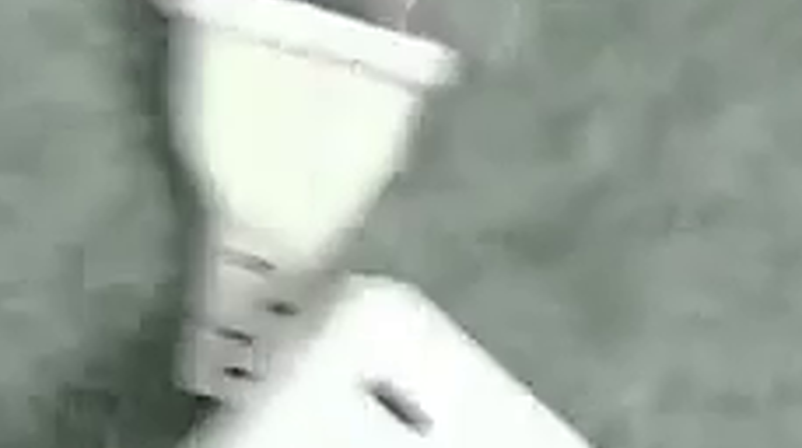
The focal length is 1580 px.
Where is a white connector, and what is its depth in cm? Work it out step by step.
Pixel: (299, 92)
Edge pixels: (173, 112), (421, 98)
Size in the image = √((421 - 173)² + (112 - 98)²) = 248 px
Physical size ≈ 2.3 cm
Depth = focal length × physical size / size in the image = 1580 × 2.3 / 248 = 14.7 cm
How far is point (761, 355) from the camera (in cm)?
14.9
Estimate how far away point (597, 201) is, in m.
0.15
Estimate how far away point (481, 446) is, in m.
0.14
